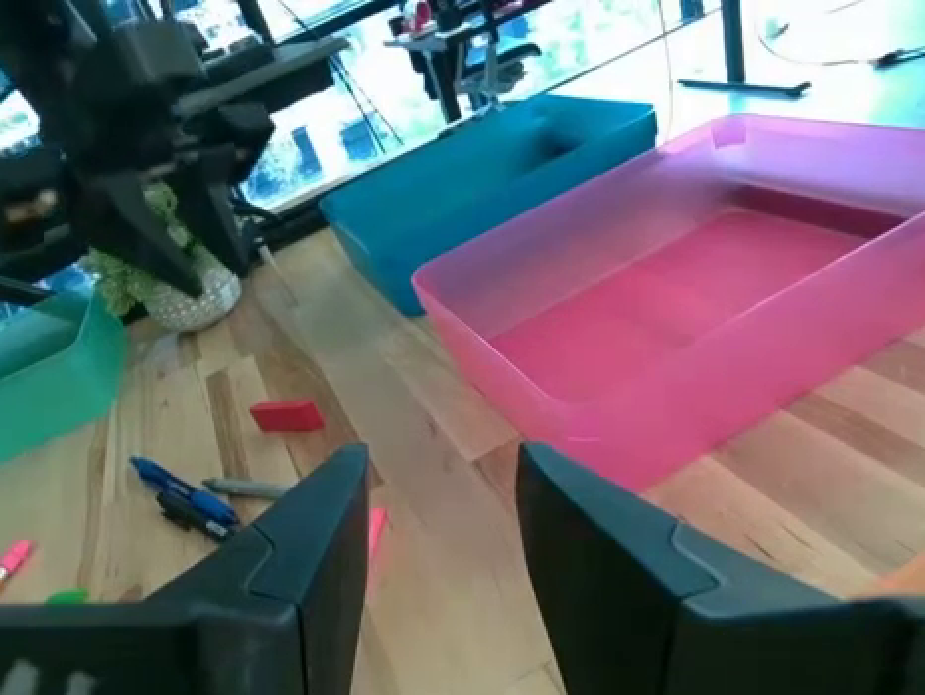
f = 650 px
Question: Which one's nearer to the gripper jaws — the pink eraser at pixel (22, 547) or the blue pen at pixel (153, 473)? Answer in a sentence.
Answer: The blue pen is closer.

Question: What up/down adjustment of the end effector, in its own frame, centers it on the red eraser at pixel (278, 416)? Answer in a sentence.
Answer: The gripper's vertical error to the red eraser at pixel (278, 416), expressed in its own frame, is 128 mm down.

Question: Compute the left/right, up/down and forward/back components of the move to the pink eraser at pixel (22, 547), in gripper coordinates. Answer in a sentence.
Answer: In gripper coordinates, the offset from the fingertips to the pink eraser at pixel (22, 547) is 249 mm left, 204 mm down and 249 mm forward.

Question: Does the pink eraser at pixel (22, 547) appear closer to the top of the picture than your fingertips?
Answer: No.

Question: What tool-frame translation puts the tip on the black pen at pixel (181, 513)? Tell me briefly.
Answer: About 135 mm left, 165 mm down and 230 mm forward.

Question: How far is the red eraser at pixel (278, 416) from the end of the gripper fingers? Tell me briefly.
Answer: 325 mm, roughly.

